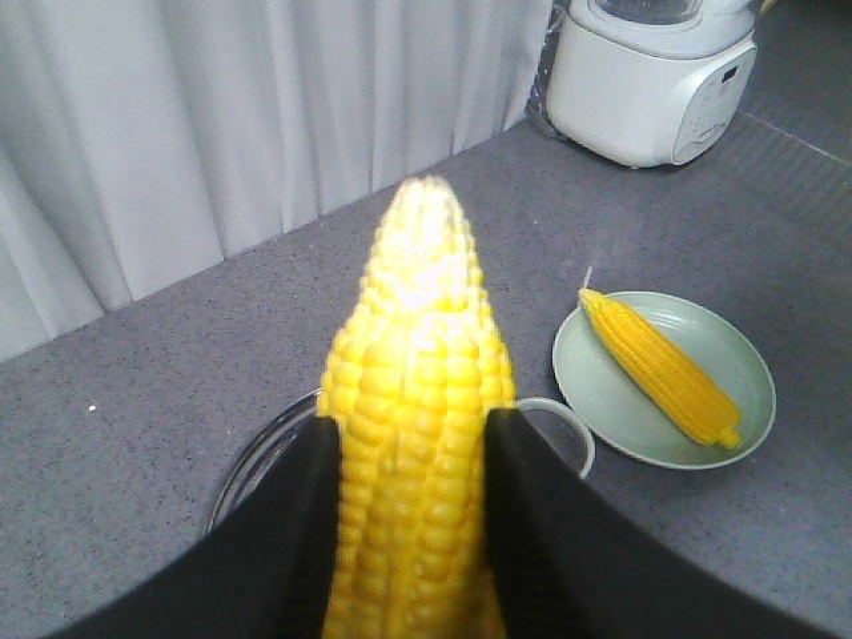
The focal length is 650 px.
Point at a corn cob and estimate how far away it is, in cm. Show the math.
Location: (663, 372)
Edges: (581, 289), (736, 444)
Size in the image = sqrt((736 - 581)^2 + (444 - 289)^2) = 219 px
True size ≈ 19.2 cm
Depth = focal length * true size / size in the image = 650 * 19.2 / 219 = 57.0 cm
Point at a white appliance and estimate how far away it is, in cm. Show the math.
Location: (648, 76)
Edges: (550, 83), (746, 83)
Size in the image = 746 - 550 = 196 px
True size ≈ 23.4 cm
Depth = focal length * true size / size in the image = 650 * 23.4 / 196 = 77.6 cm
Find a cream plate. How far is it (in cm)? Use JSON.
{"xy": [605, 398], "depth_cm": 60.4}
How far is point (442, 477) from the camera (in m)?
0.092
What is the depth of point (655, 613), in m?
0.064
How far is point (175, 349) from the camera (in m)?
0.642
